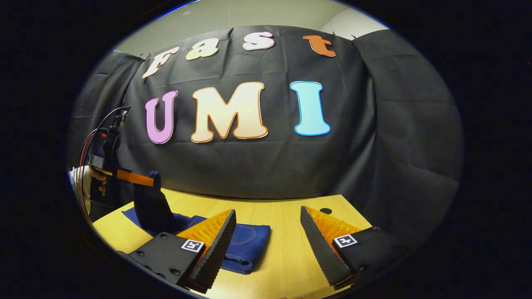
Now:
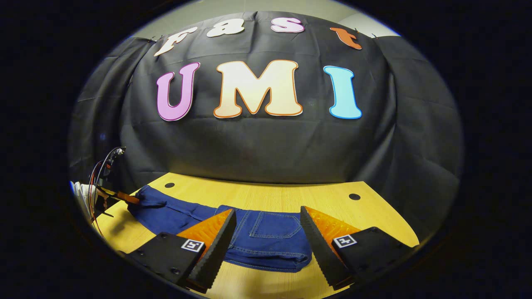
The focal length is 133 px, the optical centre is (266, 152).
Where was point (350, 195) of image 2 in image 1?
[321, 209]
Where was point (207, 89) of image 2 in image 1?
[186, 115]
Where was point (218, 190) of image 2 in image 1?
[199, 204]
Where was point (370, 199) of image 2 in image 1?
[344, 212]
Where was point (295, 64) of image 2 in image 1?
[261, 85]
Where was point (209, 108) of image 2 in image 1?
[187, 133]
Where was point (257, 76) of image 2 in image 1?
[226, 102]
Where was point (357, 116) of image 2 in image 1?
[324, 132]
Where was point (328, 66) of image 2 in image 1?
[296, 82]
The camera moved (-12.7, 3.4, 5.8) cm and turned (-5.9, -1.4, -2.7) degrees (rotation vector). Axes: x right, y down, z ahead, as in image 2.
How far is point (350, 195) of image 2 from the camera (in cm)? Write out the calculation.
Same point in image 1: (321, 209)
Lens distortion: too large to triangulate
Depth by eye ≈ 49.4 cm
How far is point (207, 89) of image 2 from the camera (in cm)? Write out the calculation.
Same point in image 1: (186, 115)
Lens distortion: too large to triangulate
Depth by eye ≈ 50.6 cm
